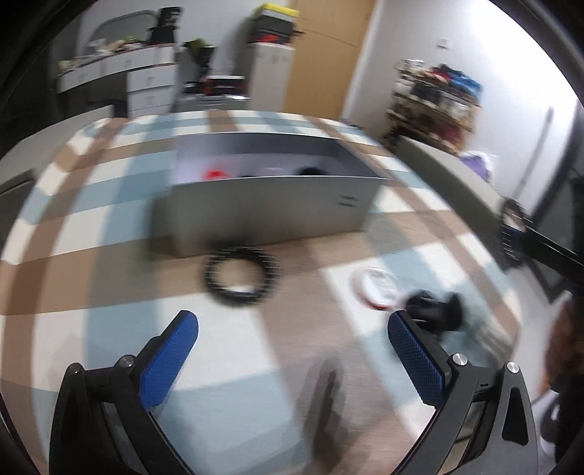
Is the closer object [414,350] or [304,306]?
[414,350]

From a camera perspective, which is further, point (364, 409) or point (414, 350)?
point (364, 409)

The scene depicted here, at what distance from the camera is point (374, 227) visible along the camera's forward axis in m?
0.242

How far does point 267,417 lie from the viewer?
0.099m

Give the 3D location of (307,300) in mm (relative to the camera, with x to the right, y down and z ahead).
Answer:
(11, 37, 159)

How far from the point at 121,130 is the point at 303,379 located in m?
0.524

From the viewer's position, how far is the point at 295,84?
1.774 meters

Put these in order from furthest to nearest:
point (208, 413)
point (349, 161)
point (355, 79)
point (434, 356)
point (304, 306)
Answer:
point (355, 79) > point (349, 161) > point (304, 306) > point (208, 413) > point (434, 356)

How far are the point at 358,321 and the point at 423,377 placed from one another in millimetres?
90

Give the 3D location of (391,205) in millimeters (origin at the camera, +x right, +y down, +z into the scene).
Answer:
(139, -62, 289)

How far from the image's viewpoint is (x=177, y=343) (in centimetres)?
8.2

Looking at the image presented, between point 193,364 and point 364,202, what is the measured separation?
0.610 ft

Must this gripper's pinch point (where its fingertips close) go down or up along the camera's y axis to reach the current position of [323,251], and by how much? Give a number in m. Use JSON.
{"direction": "up", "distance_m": 0.033}

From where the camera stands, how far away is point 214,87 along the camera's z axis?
3.433 ft

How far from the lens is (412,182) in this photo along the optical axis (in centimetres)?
38.0

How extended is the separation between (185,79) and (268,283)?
2.033 metres

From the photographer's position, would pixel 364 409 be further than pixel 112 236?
No

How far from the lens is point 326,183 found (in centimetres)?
16.2

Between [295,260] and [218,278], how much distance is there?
64mm

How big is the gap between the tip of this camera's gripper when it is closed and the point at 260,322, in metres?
0.026

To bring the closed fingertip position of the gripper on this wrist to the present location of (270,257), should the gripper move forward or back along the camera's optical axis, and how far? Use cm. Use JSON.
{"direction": "forward", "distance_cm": 3.8}

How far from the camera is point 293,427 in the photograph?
9.7 centimetres

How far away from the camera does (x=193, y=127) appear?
361 mm

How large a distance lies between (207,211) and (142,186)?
0.476ft

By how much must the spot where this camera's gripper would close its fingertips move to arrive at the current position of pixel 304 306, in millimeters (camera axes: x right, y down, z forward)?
(9, 6, 25)

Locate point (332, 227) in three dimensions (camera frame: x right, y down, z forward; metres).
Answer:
(0.037, -0.020, 0.204)

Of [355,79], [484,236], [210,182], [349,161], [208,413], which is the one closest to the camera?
[208,413]
